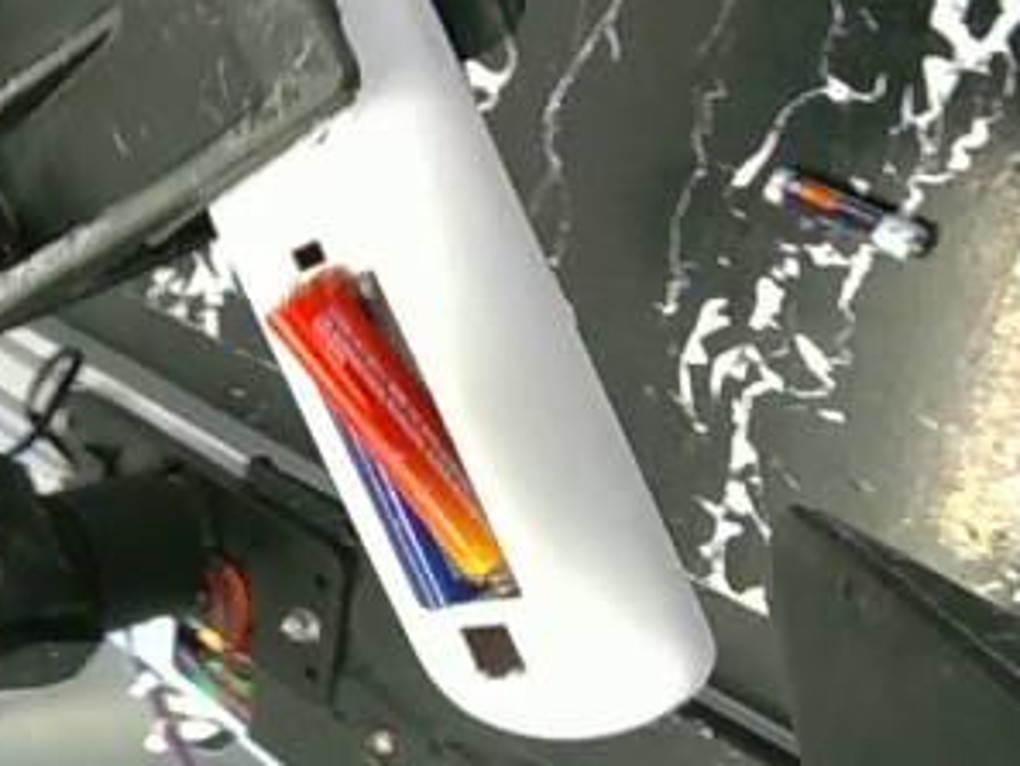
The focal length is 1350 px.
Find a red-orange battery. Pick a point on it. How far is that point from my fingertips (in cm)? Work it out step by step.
Where the fingertips would meet: at (385, 544), depth ≈ 14.9 cm
Red-orange battery: at (324, 321), depth ≈ 16.5 cm
Ahead = object depth − fingertip depth = 16.5 − 14.9 = 1.6 cm
Right of the fingertips ≈ -0.8 cm
Down from the fingertips ≈ -2.5 cm
Distance = √(ahead² + right² + down²) = √(1.6² + (-0.8)² + (-2.5)²) = 3.1 cm
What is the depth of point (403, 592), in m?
0.18
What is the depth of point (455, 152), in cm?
15.9
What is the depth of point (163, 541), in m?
0.54
